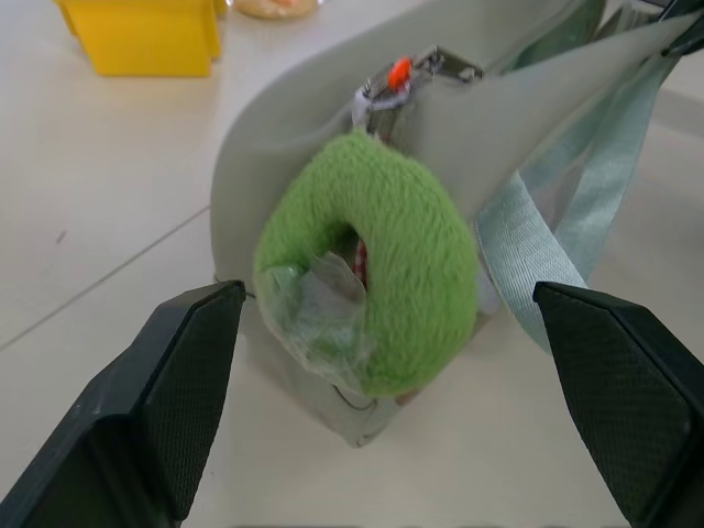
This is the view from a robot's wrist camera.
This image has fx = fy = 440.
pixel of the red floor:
can't see any red floor
range to the green plush keychain near <380, 274>:
9.1 cm
estimated depth of the surface at <1, 358>:
22.5 cm
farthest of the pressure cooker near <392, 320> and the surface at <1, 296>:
no pressure cooker in view
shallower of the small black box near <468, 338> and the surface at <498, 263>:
not visible
